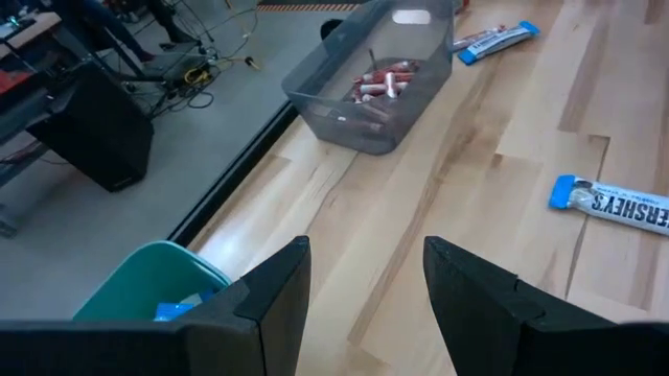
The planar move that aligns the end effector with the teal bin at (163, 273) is 6.6 inches left and 4.7 inches down.
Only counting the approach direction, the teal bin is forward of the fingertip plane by 6.5 inches.
